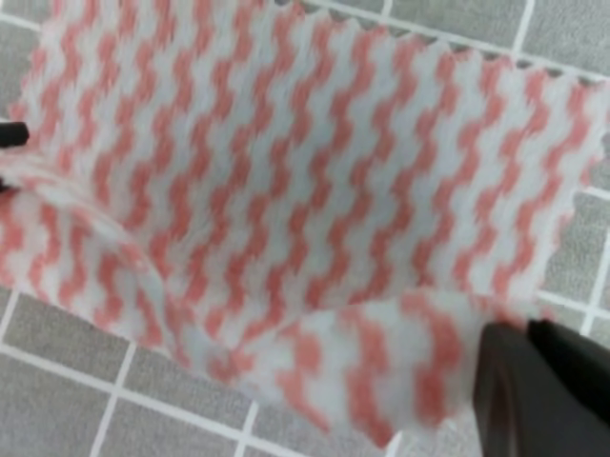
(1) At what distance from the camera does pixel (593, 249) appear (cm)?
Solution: 20.2 cm from the camera.
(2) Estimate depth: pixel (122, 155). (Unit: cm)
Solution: Somewhere near 21.1 cm.
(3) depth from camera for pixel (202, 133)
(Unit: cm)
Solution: About 20.9 cm.
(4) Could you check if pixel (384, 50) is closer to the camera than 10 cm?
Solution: No.
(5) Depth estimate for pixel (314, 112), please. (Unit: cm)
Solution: It's 20.6 cm away.
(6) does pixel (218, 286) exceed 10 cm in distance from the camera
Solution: Yes.
